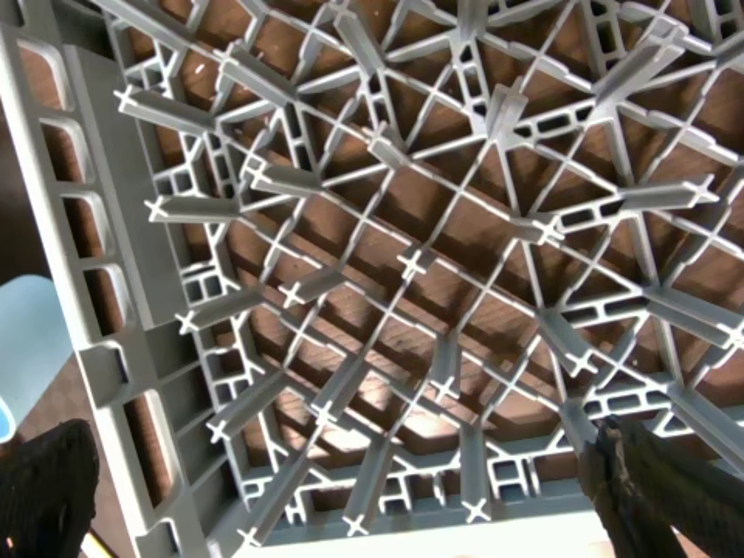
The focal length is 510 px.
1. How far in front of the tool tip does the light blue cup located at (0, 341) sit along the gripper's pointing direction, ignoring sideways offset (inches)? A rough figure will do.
7 in
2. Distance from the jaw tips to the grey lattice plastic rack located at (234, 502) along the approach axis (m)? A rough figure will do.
0.16 m
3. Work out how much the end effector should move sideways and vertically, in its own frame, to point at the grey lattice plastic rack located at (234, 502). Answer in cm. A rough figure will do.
left by 7 cm, then down by 19 cm
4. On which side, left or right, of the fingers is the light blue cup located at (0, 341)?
left
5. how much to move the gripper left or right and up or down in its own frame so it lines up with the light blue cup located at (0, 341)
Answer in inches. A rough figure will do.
left by 8 in, then down by 3 in
